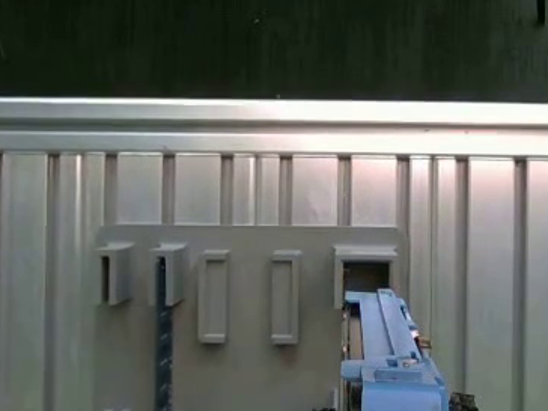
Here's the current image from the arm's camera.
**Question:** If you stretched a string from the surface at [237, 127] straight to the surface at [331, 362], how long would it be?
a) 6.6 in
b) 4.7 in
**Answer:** a)

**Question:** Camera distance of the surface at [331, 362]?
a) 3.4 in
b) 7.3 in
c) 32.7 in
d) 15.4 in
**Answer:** d)

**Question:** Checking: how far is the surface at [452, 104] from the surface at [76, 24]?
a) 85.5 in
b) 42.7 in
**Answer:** b)

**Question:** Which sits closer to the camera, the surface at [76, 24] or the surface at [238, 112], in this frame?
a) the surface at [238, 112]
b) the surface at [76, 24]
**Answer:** a)

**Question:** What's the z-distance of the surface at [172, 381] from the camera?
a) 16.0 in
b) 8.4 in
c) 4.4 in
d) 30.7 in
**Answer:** a)

